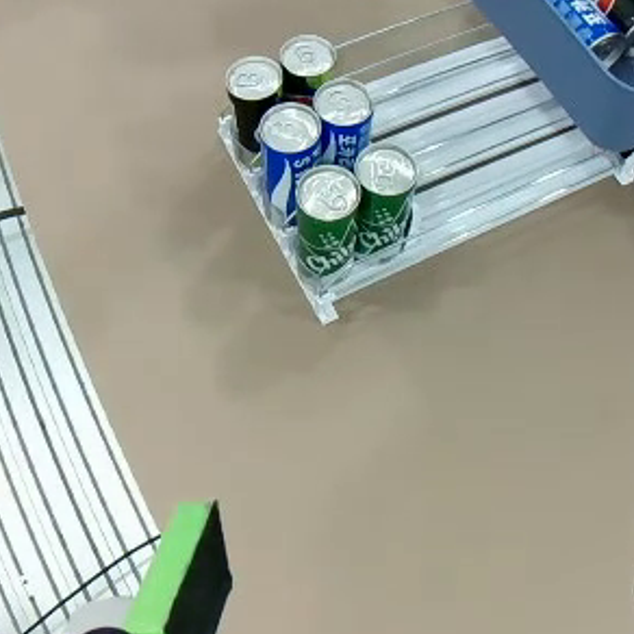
If this photo were rotated 90 degrees counterclockwise, would the blue can at (x=598, y=33) end up nearer the bottom or top? Return JSON.
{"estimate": "top"}
Moving sideways, through which edge could the blue can at (x=598, y=33) leave the frame only after the longer trip: left or right? Return JSON.
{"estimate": "left"}
Measuring distance in pixels from the image's bottom edge, which of the blue can at (x=598, y=33) or the green can at (x=326, y=192) is farther? Return JSON.
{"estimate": "the blue can"}
